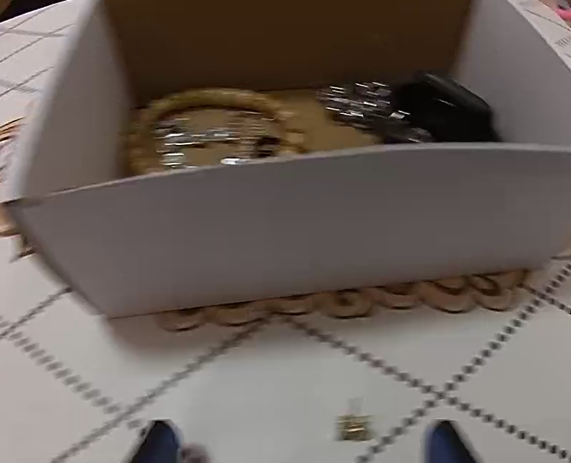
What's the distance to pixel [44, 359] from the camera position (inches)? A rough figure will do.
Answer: 6 in
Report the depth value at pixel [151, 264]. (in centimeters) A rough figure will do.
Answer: 12 cm
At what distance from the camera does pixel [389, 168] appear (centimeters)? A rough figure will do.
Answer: 10 cm
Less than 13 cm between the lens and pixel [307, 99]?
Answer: no
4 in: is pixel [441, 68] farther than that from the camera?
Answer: yes
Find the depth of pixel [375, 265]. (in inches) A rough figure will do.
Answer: 6 in
